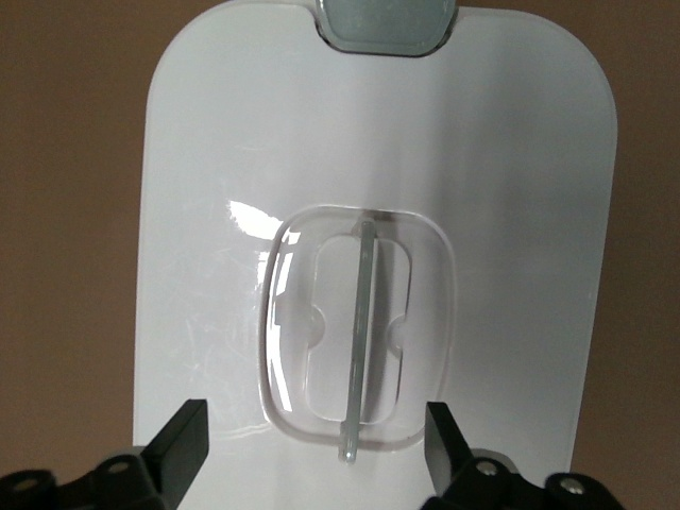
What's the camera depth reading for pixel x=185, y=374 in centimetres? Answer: 21.1
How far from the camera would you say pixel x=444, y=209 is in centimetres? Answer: 21.1
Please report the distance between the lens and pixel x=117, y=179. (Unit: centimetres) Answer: 33.0
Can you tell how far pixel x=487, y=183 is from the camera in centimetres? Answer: 20.9
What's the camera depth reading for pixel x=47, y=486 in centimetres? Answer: 9.9
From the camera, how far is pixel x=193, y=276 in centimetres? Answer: 21.3
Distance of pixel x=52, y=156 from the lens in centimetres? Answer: 32.8
